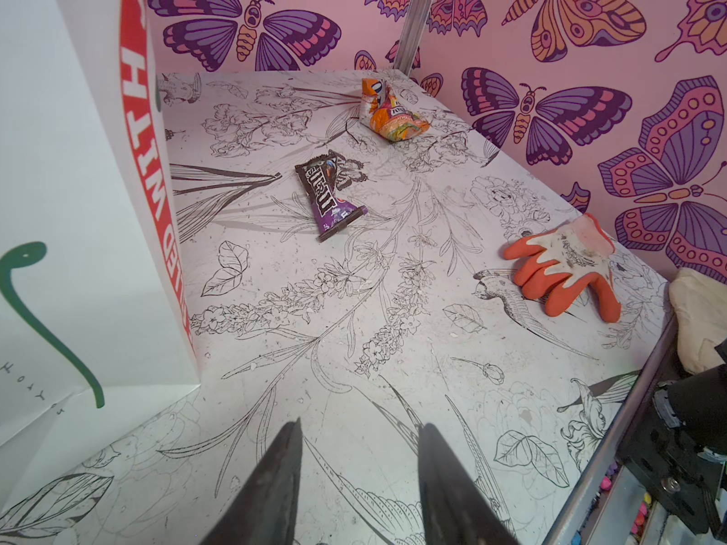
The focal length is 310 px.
The surface at column 284, row 216 sits 36.1cm from the camera.
Between the surface at column 426, row 351 and the surface at column 46, row 136, the distance is 28.6cm.
Comparing how far the surface at column 426, row 351 and the surface at column 175, row 325 are from the camera, the farther is the surface at column 426, row 351.
A straight line from the surface at column 175, row 325 to the surface at column 195, row 58 would be 53.6cm long.
